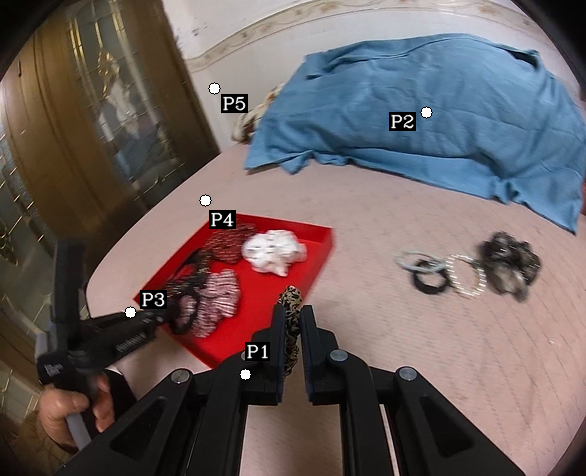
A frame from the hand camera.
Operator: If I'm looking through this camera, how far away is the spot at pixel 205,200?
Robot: 57 centimeters
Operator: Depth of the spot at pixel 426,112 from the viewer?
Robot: 34 centimeters
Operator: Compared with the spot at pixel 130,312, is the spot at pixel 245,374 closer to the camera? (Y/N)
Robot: Y
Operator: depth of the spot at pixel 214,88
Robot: 96 centimeters
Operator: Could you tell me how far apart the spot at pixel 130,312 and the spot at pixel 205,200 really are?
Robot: 42 centimeters
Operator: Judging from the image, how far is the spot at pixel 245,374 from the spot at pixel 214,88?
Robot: 137 centimeters
